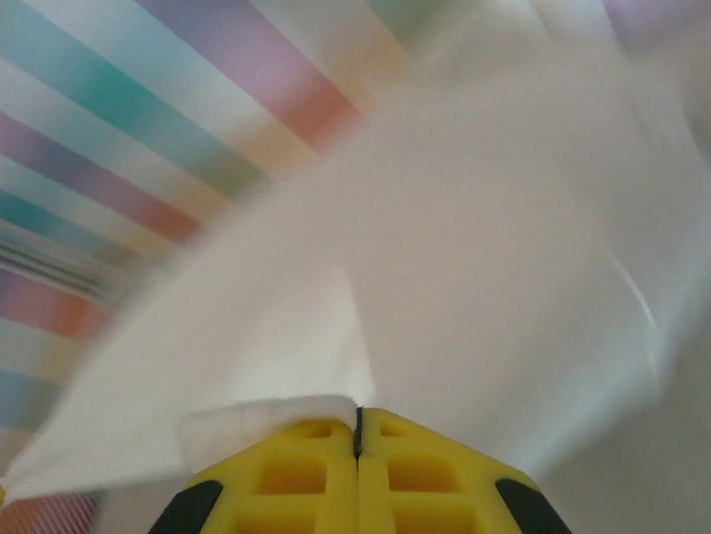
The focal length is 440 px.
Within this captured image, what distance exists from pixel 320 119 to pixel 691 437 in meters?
0.475

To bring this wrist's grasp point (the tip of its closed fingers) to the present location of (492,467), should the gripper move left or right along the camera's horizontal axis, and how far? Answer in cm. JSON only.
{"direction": "right", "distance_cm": 2.0}

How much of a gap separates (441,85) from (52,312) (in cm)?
81.1

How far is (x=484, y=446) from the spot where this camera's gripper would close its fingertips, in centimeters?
26.2

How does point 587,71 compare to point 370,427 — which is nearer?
point 370,427

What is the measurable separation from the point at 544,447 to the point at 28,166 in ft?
2.454

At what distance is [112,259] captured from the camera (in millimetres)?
844

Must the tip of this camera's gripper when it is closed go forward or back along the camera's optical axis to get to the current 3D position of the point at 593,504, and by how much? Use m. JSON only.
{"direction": "forward", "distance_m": 0.193}

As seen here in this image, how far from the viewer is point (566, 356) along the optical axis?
0.321 meters

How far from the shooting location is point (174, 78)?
19.90 inches

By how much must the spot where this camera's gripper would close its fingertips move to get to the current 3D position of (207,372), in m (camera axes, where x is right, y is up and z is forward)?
(-0.156, -0.076, 0.376)

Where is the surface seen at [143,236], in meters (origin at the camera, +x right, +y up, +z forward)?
(-0.368, 0.057, 0.774)

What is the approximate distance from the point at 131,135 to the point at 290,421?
607 millimetres

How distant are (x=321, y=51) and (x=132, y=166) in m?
0.334

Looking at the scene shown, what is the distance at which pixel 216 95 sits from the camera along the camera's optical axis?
52.3 cm

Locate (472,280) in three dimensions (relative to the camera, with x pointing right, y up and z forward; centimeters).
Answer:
(10.6, -1.1, 37.9)

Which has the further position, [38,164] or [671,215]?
[38,164]

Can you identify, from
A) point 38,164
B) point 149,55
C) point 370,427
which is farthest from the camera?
point 38,164

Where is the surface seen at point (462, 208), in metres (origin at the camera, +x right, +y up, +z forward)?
(0.108, 0.058, 0.421)

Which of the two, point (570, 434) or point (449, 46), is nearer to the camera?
point (570, 434)

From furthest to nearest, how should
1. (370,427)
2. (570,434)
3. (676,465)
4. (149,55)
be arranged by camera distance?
(149,55)
(570,434)
(676,465)
(370,427)

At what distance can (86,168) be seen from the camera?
63.5 centimetres

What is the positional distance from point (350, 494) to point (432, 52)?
0.496m

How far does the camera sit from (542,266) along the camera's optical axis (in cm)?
35.3

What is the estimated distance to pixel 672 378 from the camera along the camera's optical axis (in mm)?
286

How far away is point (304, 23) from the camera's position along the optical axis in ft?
1.471

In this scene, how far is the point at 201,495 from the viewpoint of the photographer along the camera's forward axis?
6.0 centimetres
